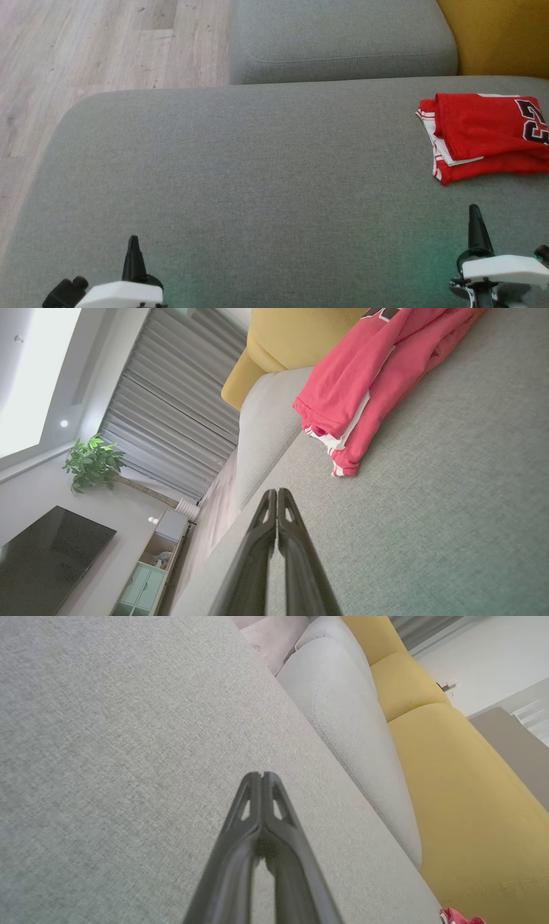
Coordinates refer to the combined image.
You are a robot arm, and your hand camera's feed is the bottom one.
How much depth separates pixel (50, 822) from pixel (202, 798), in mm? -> About 70 millimeters
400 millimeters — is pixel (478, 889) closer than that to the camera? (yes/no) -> No
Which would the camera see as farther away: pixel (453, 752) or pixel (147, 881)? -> Pixel (453, 752)
